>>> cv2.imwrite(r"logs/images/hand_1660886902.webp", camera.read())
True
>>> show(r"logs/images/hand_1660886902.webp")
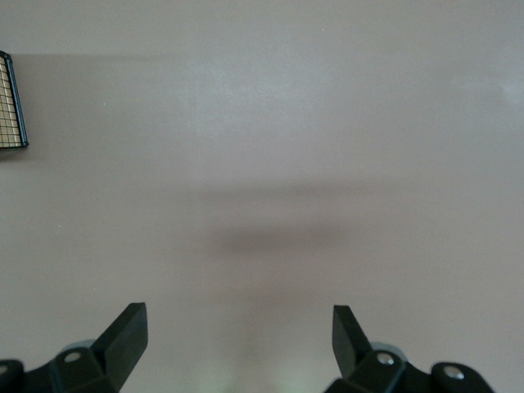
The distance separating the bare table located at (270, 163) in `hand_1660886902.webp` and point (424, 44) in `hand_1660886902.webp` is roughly 33.0 cm.
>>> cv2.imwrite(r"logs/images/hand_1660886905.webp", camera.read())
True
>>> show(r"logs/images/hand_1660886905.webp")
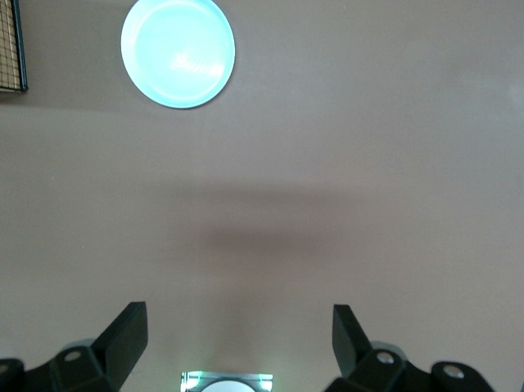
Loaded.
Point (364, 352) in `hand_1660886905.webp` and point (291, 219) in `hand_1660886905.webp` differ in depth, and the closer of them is point (364, 352) in `hand_1660886905.webp`.
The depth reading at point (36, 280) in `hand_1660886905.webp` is 61.7 cm.
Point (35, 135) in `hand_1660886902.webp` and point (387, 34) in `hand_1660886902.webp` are 63.8 cm apart.
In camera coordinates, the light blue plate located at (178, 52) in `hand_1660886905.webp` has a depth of 53.2 cm.
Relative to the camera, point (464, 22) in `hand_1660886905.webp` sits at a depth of 53.9 cm.
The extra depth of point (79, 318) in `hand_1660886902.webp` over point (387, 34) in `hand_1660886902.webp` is 10.1 cm.
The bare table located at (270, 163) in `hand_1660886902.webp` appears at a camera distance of 57.4 cm.
